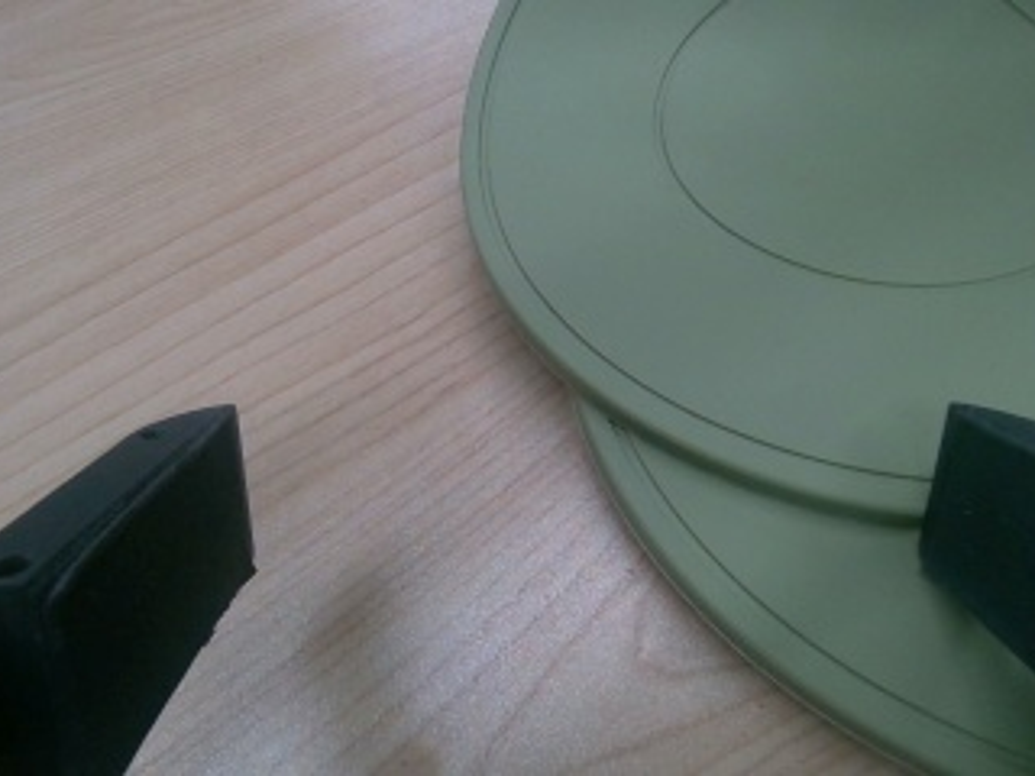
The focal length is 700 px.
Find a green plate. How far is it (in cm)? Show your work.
Location: (800, 577)
Edge pixels: (778, 682), (903, 529)
Size in pixels = √((903 − 778)² + (682 − 529)²) = 198 px
Real size ≈ 2.8 cm
Depth = focal length × real size ÷ size in pixels = 700 × 2.8 ÷ 198 = 9.9 cm
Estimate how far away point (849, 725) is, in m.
0.093
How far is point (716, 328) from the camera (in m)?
0.118
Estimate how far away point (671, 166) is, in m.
0.128
